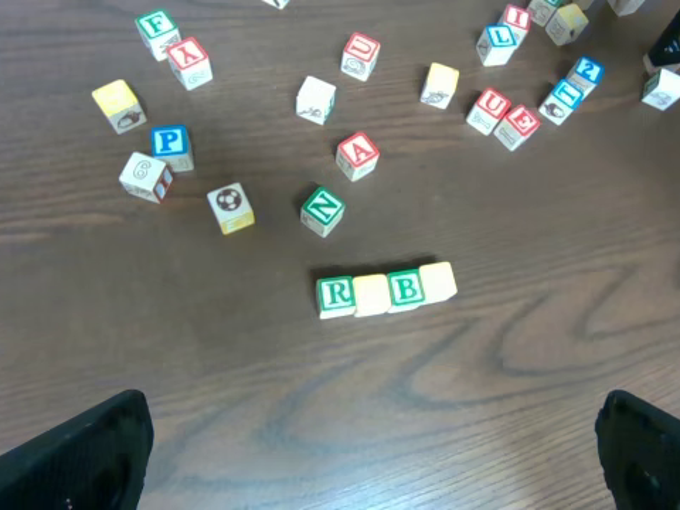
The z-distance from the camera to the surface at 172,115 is 0.462 m.
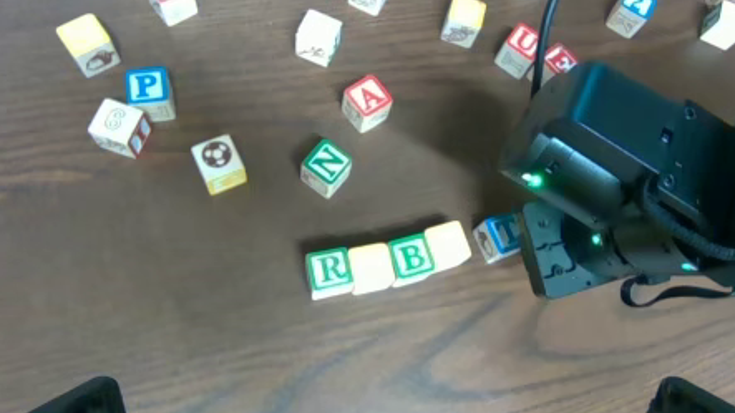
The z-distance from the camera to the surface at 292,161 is 0.445 m.
